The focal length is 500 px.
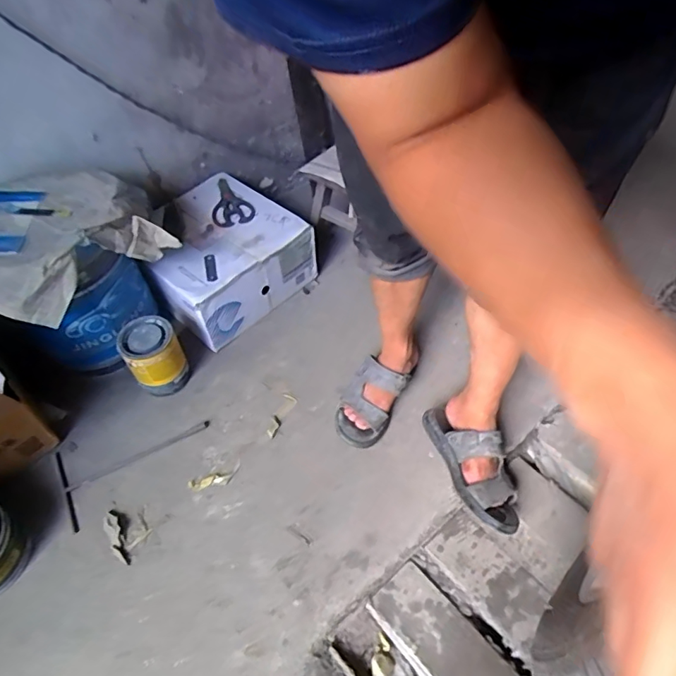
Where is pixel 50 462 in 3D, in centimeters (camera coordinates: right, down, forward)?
(-58.4, 25.3, 101.7)

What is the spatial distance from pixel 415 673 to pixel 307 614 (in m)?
0.189

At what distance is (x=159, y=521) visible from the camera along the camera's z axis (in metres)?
0.908

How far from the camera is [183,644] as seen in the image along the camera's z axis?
78.6 centimetres

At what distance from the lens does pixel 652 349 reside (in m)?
0.205

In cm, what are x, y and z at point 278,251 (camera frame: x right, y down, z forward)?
(-13.3, -19.2, 111.4)

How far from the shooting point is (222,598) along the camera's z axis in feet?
2.694

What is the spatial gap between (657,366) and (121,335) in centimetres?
97.6

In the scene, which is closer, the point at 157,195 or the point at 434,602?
the point at 434,602

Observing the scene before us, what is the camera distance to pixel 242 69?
3.712 ft

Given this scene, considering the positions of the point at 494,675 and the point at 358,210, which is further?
the point at 494,675

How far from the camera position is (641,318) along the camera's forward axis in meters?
0.211

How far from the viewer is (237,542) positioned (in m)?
0.880

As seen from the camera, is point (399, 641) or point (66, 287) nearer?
point (399, 641)

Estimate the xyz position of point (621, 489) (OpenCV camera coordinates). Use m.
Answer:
(0.114, 0.061, 0.201)

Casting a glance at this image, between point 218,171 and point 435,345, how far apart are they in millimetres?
711

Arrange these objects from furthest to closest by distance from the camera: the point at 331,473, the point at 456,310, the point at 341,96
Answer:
the point at 456,310 → the point at 331,473 → the point at 341,96

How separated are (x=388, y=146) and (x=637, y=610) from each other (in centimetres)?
24.5

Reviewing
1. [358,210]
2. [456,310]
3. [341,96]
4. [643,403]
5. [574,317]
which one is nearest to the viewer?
[643,403]

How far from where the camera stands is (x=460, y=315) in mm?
1136

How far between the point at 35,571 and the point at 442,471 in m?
0.732

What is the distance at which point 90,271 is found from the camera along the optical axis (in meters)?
0.891

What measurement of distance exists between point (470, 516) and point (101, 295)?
2.598 ft
